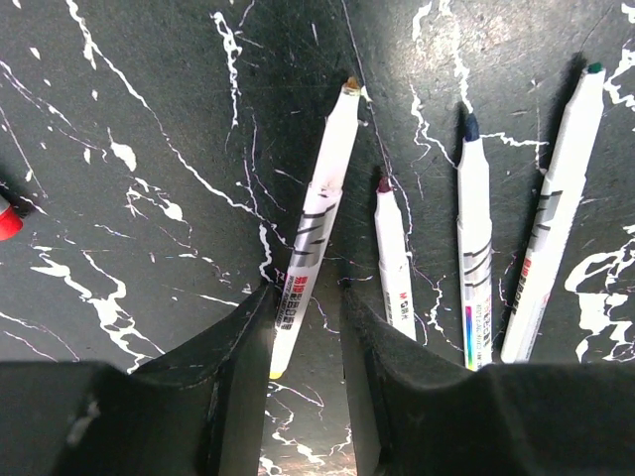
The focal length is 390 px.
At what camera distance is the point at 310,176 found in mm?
115

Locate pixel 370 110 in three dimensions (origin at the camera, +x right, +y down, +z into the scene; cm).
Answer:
(1.6, -3.4, 10.2)

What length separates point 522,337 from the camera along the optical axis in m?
0.15

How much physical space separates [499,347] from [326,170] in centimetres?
12.1

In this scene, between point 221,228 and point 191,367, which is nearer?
point 191,367

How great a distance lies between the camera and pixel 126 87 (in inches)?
3.87

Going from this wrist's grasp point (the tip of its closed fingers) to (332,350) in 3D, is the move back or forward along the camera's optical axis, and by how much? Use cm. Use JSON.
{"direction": "forward", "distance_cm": 2.5}

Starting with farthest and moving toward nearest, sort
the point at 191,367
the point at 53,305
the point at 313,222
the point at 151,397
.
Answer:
the point at 53,305 > the point at 313,222 > the point at 191,367 > the point at 151,397

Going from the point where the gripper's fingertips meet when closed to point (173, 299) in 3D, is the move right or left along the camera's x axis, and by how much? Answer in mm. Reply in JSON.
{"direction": "left", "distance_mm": 52}

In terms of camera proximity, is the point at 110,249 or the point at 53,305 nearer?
the point at 110,249

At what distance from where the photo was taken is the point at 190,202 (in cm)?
12.2

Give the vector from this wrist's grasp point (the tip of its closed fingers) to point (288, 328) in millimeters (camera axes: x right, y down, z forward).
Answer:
(-7, 16, 5)

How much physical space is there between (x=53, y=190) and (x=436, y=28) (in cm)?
11.8

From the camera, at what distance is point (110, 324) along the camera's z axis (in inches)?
6.44

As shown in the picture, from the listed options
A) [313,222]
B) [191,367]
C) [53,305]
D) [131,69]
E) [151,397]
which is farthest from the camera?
[53,305]

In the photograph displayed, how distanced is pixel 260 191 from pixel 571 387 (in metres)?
0.10

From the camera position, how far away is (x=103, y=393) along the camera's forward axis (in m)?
0.04

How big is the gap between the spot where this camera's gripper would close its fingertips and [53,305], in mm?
103

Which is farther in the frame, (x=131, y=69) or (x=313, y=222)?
(x=313, y=222)

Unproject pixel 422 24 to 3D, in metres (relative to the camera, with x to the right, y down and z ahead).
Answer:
(0.026, -0.050, 0.088)

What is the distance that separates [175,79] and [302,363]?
0.13 meters

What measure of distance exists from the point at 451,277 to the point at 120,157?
11.7 centimetres

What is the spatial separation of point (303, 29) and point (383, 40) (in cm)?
1.9

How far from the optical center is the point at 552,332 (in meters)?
0.17

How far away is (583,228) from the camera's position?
0.417 ft

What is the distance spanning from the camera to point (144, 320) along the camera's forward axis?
0.529 feet

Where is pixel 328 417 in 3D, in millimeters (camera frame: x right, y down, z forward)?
(10, 99, 217)
